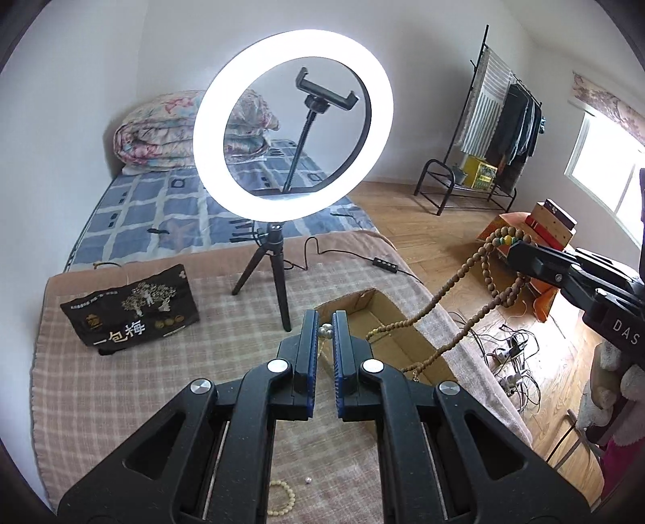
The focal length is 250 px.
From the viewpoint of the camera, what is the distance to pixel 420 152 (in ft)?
6.587

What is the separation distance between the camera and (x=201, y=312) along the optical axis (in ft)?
1.403

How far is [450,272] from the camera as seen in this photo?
1260mm

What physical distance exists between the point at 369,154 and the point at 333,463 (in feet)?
1.500

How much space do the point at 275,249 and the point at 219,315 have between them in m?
0.177

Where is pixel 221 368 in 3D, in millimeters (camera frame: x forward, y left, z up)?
(355, 168, -189)

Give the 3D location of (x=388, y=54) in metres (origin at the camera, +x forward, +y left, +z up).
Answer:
(1.294, -0.465, 1.422)

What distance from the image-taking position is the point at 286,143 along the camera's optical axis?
4.644 ft

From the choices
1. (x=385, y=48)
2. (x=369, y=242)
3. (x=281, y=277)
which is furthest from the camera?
(x=385, y=48)

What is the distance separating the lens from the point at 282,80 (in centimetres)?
123.9

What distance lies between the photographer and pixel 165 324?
1.144 feet

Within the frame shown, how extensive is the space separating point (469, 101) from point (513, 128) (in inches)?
21.86

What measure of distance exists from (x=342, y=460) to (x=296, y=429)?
87mm

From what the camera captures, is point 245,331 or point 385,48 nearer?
point 245,331

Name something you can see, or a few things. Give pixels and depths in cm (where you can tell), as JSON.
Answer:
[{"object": "bead necklace", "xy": [456, 277]}, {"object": "box", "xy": [386, 322]}, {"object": "pale yellow bead bracelet", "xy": [281, 497]}, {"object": "black snack bag", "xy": [133, 307], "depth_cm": 30.0}, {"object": "folded quilt", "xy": [160, 132], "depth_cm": 76.2}, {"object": "tripod", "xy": [275, 245], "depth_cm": 38.6}]

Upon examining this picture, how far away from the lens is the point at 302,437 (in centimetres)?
29.6

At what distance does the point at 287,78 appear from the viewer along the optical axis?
48.86 inches

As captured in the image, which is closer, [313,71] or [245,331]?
[245,331]
